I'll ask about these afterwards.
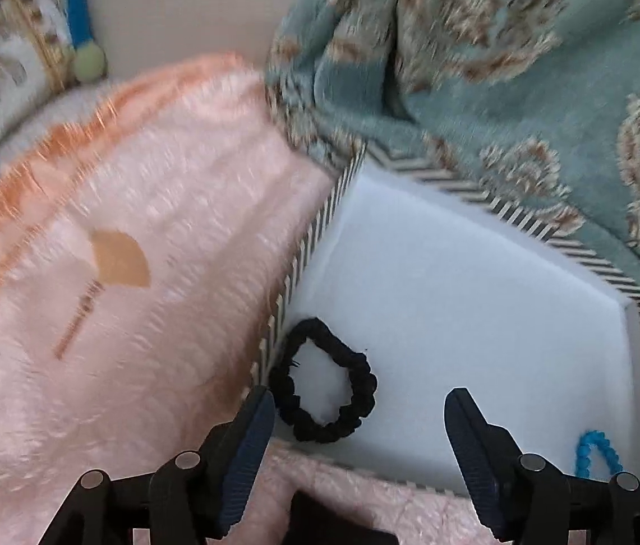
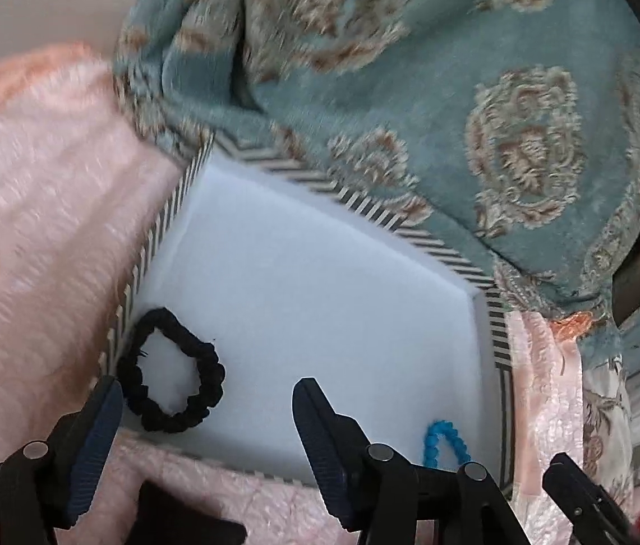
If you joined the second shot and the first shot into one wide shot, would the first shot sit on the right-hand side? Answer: No
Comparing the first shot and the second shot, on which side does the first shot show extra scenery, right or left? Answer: Left
